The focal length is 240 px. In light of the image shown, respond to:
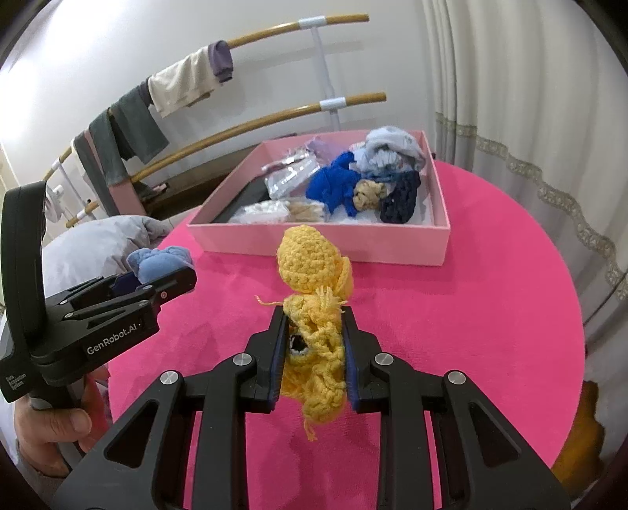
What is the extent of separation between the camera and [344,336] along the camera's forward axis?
0.096 metres

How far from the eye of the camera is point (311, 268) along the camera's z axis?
0.369 ft

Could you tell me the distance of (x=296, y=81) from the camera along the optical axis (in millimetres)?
1215

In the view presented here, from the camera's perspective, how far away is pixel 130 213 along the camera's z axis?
1.259 meters

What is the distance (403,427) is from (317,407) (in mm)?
49

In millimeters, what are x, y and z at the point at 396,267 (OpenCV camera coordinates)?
(81, 13, 221)

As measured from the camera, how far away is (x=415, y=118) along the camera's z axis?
1450 mm

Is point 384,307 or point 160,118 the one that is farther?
point 160,118

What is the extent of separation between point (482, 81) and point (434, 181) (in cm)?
113.4

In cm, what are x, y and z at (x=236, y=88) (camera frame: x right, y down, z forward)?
(-46.2, -102.2, 118.8)

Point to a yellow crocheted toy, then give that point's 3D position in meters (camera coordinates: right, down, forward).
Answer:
[314, 298], at (0.002, 0.020, 0.109)

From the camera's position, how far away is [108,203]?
3.843 ft

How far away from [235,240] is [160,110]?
1222mm

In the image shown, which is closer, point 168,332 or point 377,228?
point 377,228

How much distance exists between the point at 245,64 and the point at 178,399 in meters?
1.602

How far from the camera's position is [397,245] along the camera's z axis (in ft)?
0.673

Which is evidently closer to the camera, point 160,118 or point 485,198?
point 485,198

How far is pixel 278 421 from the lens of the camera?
0.146 meters
